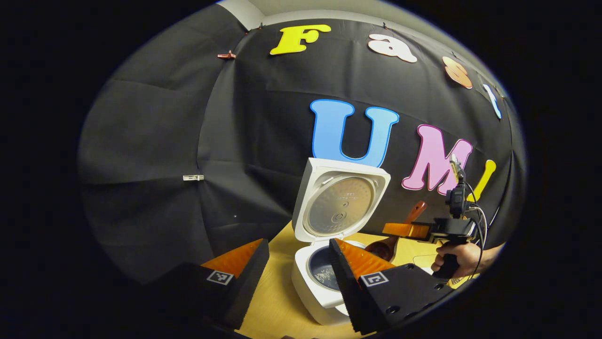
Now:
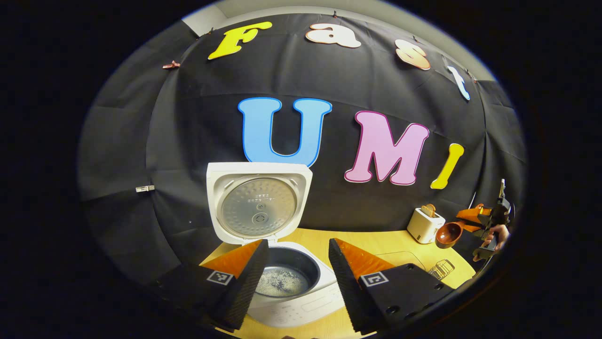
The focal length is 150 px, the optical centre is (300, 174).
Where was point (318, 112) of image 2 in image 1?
[387, 121]
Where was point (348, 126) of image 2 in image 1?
[409, 137]
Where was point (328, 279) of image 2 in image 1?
hidden
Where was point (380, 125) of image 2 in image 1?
[436, 138]
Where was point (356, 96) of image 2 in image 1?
[418, 110]
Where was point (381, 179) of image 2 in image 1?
[430, 188]
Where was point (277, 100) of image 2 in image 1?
[350, 105]
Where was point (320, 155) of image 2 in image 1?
[384, 161]
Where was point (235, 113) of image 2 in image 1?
[307, 112]
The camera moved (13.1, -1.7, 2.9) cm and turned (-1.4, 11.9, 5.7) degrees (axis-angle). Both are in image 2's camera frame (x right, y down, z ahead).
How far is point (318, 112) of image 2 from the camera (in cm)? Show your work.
In image 1: (387, 121)
Lens distortion: too large to triangulate
Estimated depth: about 47.1 cm
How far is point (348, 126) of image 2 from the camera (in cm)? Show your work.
In image 1: (409, 137)
Lens distortion: too large to triangulate
Estimated depth: about 48.1 cm
